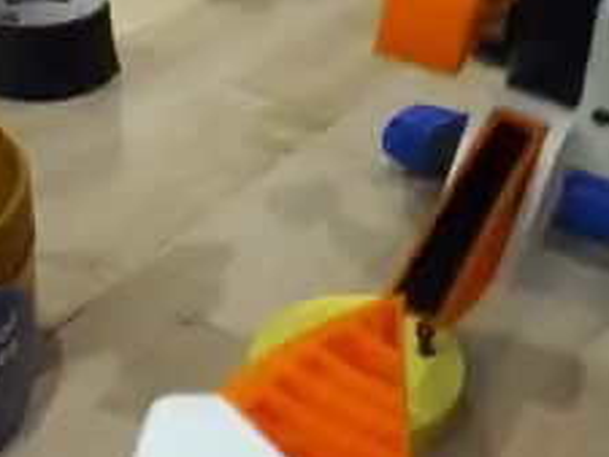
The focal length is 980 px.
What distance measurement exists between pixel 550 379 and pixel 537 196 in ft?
0.42

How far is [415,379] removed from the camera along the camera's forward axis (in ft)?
1.27

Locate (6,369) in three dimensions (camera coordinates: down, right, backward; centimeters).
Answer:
(5.0, -10.3, -35.5)

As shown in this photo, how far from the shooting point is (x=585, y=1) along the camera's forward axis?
0.28 m

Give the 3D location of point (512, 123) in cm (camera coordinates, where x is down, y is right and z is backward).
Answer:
(-3.4, 6.7, -31.2)

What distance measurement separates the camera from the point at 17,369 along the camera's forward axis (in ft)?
1.20

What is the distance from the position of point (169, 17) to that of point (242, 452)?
2.033ft

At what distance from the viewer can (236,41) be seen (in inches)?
27.48

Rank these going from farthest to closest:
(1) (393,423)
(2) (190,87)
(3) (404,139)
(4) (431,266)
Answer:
(2) (190,87) → (3) (404,139) → (4) (431,266) → (1) (393,423)

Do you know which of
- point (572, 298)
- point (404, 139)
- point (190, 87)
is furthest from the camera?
point (190, 87)

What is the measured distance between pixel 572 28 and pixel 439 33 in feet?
0.31

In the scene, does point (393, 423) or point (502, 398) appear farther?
point (502, 398)

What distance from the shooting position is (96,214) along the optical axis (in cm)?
51.4

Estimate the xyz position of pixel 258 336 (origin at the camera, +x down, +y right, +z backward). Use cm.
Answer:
(4.5, -1.8, -41.1)

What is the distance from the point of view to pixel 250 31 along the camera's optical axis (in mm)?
717

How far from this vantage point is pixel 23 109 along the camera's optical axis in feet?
1.99

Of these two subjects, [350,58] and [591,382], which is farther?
[350,58]

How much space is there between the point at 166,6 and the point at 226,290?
1.150 ft

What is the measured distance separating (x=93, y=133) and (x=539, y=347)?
29.2 centimetres

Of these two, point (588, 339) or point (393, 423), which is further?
point (588, 339)

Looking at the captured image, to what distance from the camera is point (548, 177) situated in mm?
313

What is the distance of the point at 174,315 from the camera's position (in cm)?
44.8

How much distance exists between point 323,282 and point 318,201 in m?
0.07
